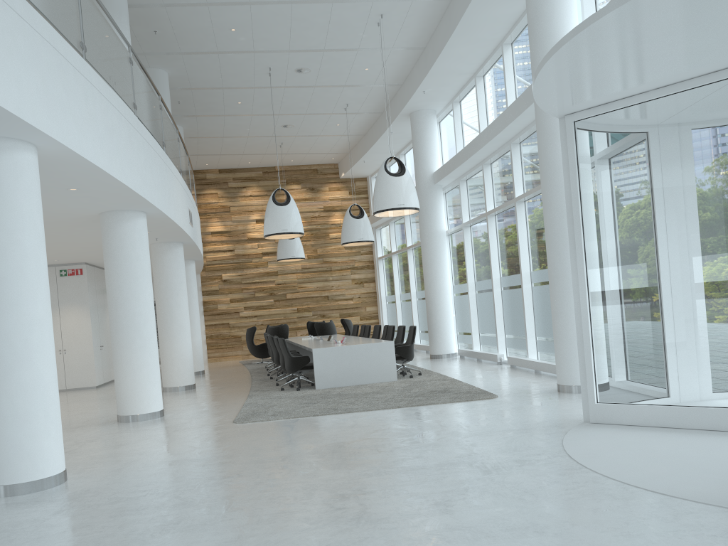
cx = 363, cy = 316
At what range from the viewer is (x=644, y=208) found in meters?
5.93

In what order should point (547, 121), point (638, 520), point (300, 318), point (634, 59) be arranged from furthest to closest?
point (300, 318) > point (547, 121) > point (634, 59) > point (638, 520)

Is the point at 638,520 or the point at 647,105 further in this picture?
the point at 647,105

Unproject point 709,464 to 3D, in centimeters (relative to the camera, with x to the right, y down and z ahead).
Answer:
(252, 108, 459)

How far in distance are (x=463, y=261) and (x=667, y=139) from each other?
9.81 m

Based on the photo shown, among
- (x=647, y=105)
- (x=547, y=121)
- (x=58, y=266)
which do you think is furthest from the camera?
(x=58, y=266)

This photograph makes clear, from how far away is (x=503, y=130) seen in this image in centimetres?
1109

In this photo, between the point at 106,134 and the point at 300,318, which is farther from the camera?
the point at 300,318

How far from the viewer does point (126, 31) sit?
30.9 feet

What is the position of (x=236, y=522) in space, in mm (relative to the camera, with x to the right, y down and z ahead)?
(-848, 1370, 4189)

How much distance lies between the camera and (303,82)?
1450 cm

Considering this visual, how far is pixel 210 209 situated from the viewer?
71.9 ft

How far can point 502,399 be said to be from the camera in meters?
8.37

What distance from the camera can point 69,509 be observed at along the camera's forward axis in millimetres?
4860

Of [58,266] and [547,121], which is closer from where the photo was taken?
[547,121]

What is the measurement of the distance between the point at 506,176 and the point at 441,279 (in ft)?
12.0

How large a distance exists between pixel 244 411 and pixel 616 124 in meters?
6.15

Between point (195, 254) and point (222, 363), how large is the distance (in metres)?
6.04

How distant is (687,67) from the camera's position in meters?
5.25

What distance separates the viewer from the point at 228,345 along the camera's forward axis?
22.0m

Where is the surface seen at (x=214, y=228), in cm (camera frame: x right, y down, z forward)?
(-521, -307, 2193)

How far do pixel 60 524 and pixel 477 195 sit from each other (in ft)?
38.3

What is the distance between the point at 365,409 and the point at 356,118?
1132 centimetres
